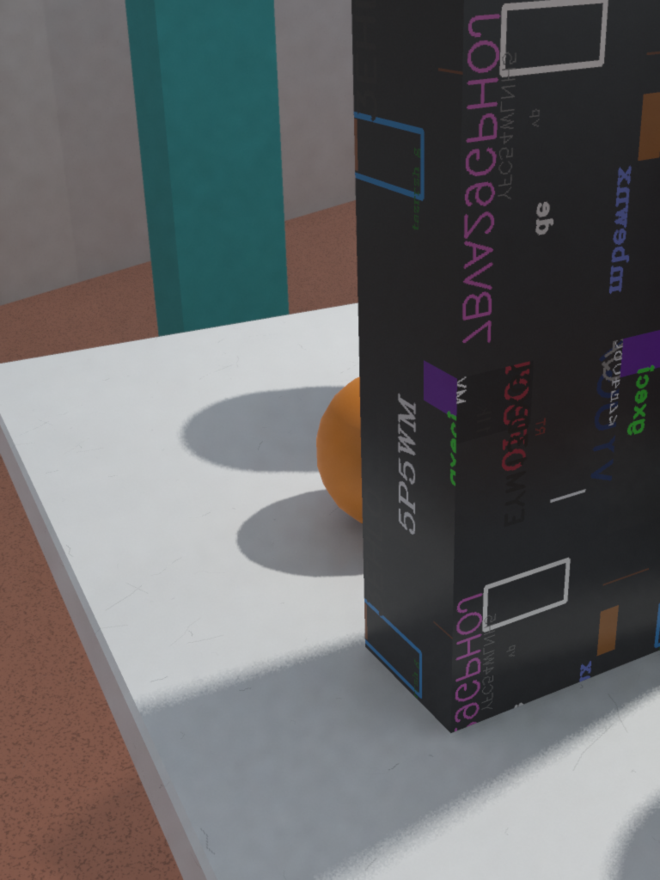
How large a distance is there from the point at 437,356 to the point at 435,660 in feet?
0.318

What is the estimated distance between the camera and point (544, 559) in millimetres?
331

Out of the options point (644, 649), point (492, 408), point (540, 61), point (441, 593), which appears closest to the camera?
point (540, 61)

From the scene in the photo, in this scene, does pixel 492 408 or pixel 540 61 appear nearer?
pixel 540 61

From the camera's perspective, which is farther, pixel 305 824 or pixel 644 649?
pixel 644 649

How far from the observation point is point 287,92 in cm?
460.2

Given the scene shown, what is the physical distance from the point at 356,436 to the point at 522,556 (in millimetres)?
111

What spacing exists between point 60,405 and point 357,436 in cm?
22.2

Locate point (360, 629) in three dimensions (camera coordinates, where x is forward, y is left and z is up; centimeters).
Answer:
(39.1, -1.1, -6.6)

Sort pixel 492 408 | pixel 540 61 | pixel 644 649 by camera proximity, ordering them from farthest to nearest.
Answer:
pixel 644 649 > pixel 492 408 > pixel 540 61

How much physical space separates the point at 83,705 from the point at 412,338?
1664mm

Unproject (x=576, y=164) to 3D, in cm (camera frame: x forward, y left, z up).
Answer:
(28.4, -6.2, 6.9)

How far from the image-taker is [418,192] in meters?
0.287

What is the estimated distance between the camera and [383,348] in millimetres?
322

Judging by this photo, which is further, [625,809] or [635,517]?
[635,517]

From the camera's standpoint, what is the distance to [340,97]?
15.920ft

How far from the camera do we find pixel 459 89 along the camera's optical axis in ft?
0.858

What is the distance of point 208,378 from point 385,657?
0.277m

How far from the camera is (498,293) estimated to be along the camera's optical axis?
0.941 feet

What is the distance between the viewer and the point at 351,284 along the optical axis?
392.3 centimetres

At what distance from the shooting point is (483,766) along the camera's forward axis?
326mm

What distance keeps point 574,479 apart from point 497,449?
0.106 feet

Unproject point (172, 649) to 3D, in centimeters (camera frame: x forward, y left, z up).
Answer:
(38.4, 5.4, -7.1)
